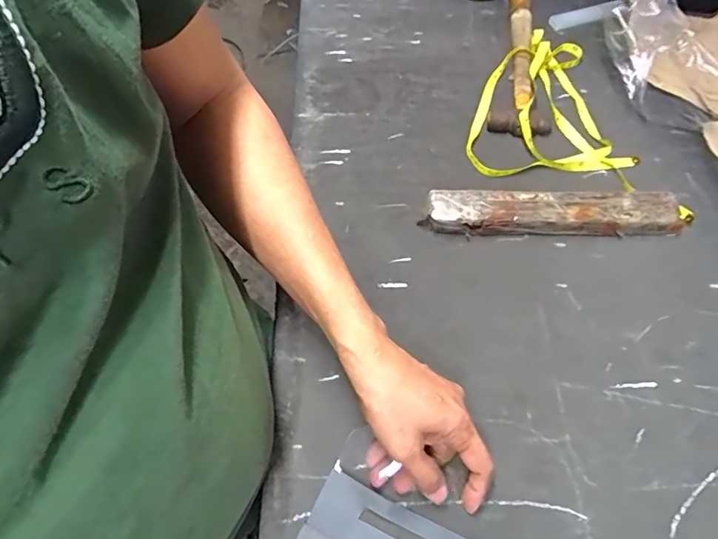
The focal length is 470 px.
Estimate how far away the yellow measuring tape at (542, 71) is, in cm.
58.6
